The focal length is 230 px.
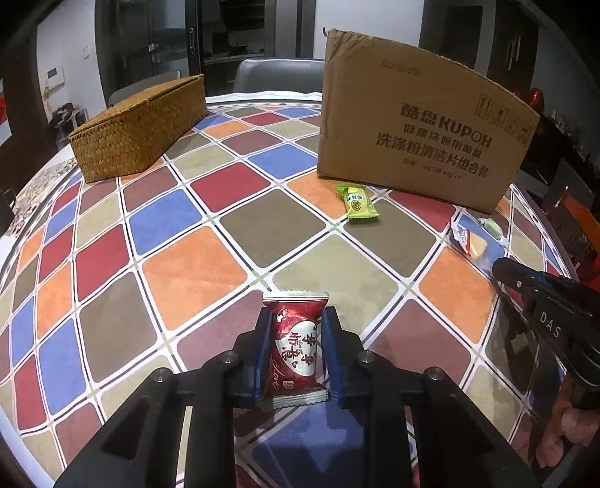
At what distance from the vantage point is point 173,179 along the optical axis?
22.8 cm

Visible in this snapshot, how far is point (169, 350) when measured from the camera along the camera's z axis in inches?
4.56

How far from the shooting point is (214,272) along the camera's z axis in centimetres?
15.3

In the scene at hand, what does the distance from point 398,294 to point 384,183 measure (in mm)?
124

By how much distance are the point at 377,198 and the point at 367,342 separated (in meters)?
0.14

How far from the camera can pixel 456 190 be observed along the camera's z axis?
0.20 m

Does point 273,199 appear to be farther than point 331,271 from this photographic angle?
Yes

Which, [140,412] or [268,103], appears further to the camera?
[268,103]

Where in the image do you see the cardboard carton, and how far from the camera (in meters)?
(416, 131), 0.164 meters

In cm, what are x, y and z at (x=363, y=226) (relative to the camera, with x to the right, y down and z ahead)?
(5.5, -2.4, 18.6)

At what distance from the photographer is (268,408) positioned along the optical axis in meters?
0.10

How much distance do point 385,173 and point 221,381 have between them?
8.66 inches

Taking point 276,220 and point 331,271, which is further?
point 276,220

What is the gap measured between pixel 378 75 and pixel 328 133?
7.2 cm

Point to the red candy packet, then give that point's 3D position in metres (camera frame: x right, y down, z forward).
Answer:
(294, 351), at (-0.001, 0.044, 0.101)

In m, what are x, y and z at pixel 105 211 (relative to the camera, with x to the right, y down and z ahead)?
(-0.224, -0.052, 0.197)

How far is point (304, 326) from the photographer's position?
0.346ft

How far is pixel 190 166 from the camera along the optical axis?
245mm

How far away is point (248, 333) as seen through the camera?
91mm
